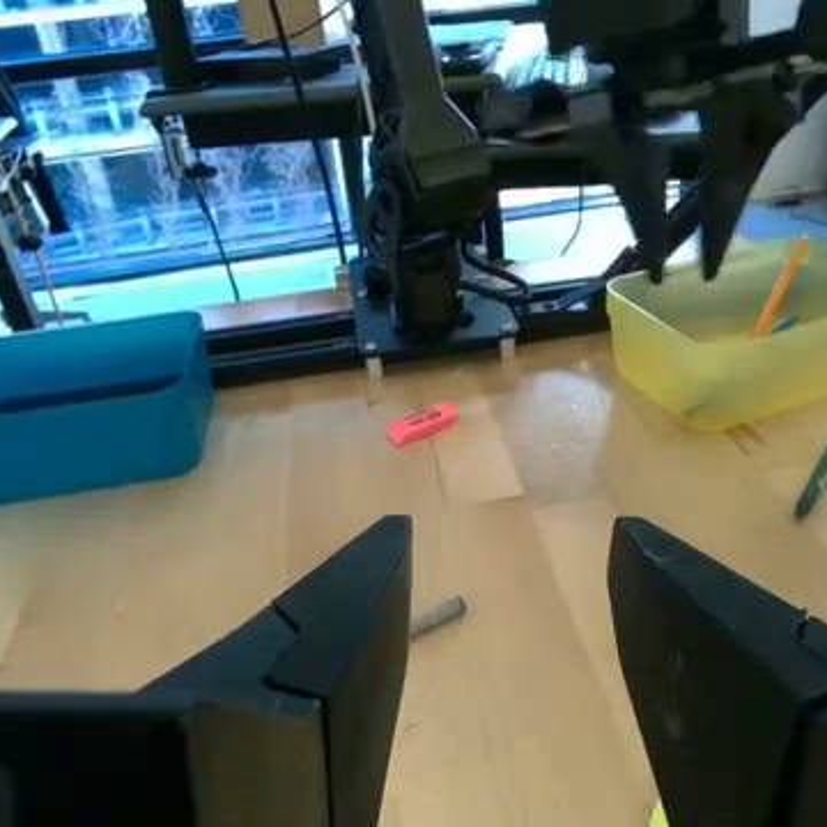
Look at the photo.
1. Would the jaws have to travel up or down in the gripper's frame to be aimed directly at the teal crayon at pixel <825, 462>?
down
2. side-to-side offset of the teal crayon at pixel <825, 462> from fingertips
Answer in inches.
8.4 inches to the right
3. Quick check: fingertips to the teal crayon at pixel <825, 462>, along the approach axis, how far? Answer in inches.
12.2 inches
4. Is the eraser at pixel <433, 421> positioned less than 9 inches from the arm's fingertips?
no
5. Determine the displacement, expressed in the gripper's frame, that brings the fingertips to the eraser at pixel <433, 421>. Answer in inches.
0.9 inches to the left / 4.7 inches down / 15.1 inches forward
